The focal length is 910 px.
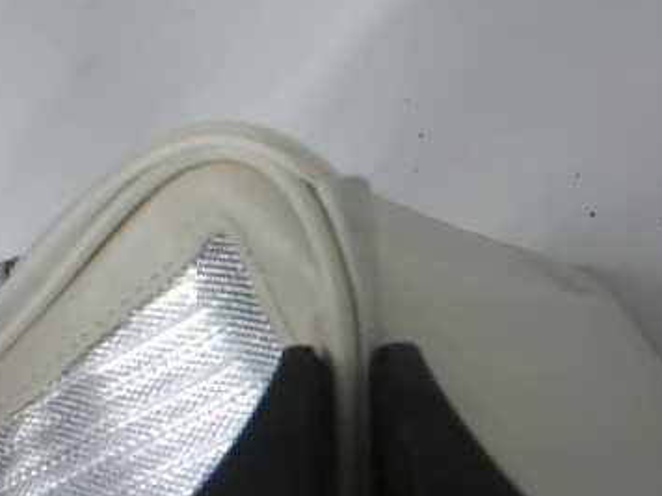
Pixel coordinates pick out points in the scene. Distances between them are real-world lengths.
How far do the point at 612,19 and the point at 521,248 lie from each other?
0.067m

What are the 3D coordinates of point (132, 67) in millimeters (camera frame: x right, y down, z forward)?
(-82, -74, 379)

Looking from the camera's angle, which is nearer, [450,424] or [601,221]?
[450,424]

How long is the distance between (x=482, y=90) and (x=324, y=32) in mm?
69

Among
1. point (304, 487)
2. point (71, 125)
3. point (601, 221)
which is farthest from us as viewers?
point (71, 125)

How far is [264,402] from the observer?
0.101 meters

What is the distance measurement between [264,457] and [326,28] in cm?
24.0

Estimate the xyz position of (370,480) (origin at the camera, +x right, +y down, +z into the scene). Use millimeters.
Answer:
(4, 26, 102)

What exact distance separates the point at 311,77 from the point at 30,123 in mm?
174

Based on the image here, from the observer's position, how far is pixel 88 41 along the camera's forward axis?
40.0 centimetres

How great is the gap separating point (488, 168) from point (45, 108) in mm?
237

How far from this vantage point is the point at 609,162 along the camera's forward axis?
0.241 m

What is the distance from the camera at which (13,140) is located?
43.5cm

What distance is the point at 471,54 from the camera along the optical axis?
270 millimetres

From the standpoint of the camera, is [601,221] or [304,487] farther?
[601,221]

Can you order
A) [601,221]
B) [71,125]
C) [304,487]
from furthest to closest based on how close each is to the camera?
1. [71,125]
2. [601,221]
3. [304,487]

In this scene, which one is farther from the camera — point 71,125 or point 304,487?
point 71,125

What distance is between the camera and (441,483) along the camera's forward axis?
84mm

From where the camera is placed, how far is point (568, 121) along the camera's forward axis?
249 mm

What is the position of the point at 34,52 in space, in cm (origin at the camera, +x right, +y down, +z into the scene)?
(-13.7, -9.0, 42.7)

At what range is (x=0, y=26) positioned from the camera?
17.59 inches

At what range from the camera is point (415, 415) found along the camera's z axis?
9.6cm

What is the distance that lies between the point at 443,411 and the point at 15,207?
0.373m
